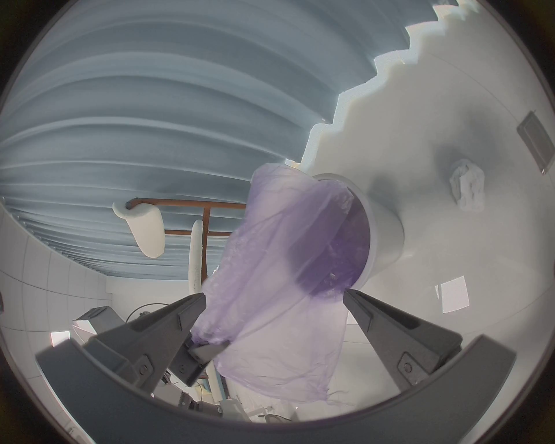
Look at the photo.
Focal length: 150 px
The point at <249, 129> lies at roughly 47.5cm from the camera.
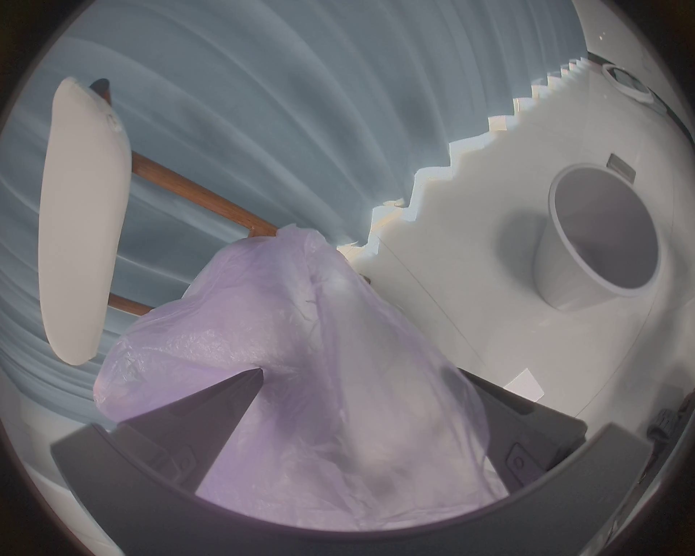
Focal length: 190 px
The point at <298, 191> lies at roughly 40.3cm from the camera.
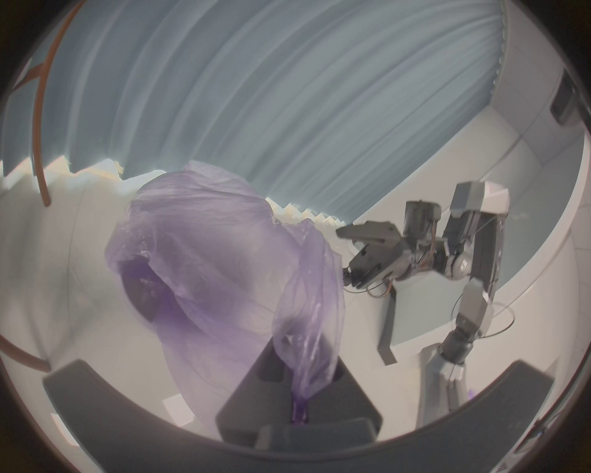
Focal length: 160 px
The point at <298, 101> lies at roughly 46.3cm from the camera.
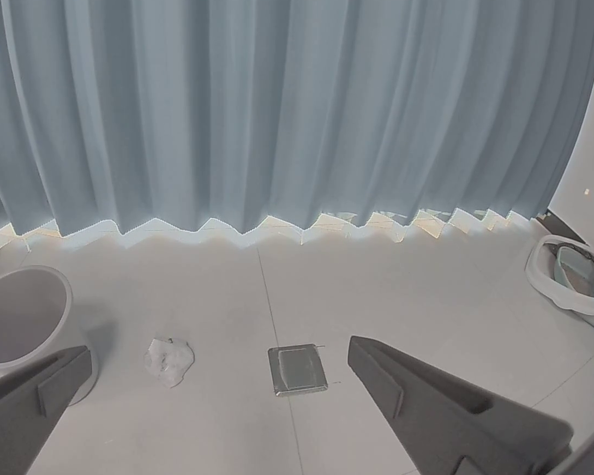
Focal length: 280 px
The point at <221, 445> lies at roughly 45.9cm from the camera.
